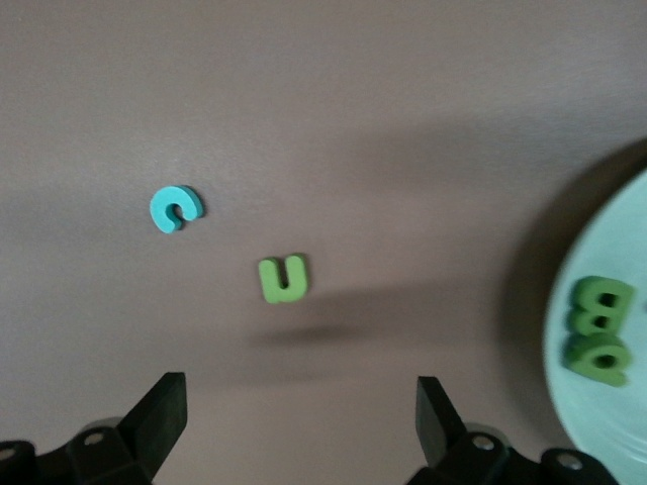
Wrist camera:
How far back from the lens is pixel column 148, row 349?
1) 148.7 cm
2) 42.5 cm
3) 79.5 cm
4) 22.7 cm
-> 4
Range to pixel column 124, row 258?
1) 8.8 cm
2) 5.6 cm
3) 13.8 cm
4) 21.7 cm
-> 4
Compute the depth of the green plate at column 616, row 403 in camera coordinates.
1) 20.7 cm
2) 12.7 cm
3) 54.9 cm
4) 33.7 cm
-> 1
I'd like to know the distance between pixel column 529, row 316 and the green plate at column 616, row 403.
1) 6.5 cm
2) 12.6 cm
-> 1
